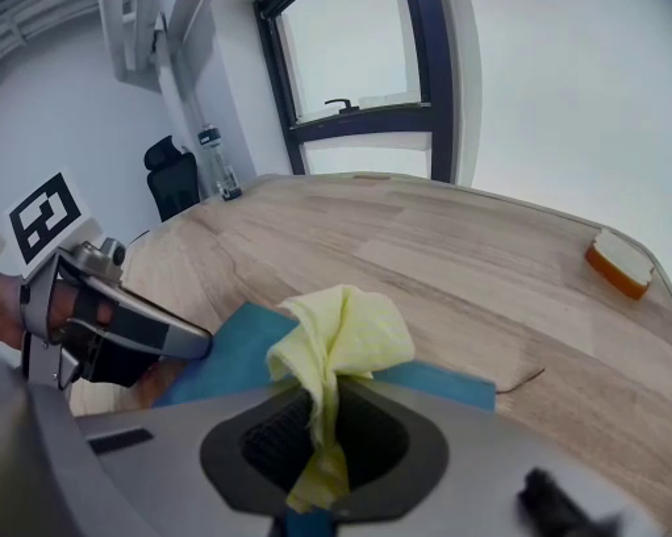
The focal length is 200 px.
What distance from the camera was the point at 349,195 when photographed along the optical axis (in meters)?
0.411

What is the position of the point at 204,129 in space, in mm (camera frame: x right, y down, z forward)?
(-405, -439, 480)

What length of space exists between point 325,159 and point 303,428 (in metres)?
1.240

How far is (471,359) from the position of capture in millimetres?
114

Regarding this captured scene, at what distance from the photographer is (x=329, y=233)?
285 millimetres

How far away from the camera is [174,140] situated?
106.8 centimetres

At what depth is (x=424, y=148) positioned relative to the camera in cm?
68.7

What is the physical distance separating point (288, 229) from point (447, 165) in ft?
2.071

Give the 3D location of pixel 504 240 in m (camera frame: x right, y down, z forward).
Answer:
(0.214, -0.038, 0.209)

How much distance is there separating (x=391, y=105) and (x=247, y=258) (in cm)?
82.5

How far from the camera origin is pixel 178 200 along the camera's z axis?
1173mm

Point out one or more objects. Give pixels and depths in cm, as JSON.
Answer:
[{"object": "yellow cloth", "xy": [338, 342], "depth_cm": 10.2}, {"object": "notebook", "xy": [222, 342], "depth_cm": 14.6}]

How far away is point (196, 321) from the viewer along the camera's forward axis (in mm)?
184

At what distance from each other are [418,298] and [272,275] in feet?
0.524

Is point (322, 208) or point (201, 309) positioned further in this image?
point (322, 208)

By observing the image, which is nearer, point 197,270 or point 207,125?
point 197,270

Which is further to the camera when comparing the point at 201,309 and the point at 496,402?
the point at 201,309

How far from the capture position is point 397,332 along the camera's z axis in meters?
0.109
